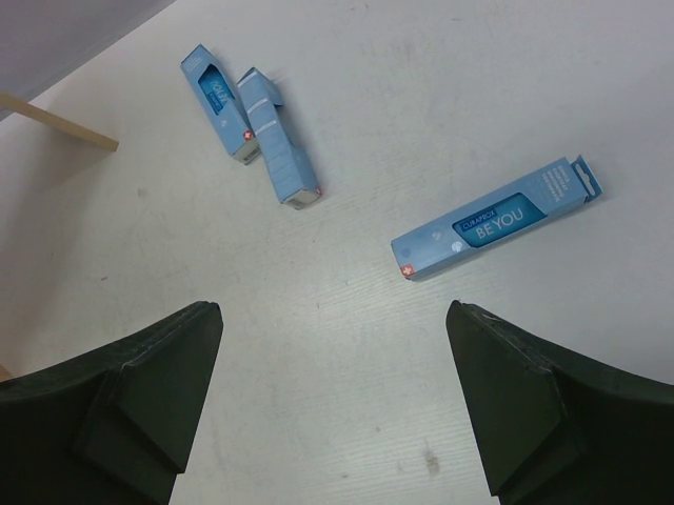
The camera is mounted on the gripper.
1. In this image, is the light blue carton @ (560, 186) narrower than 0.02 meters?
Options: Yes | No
No
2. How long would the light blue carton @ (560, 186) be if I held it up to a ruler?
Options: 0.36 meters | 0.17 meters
0.17 meters
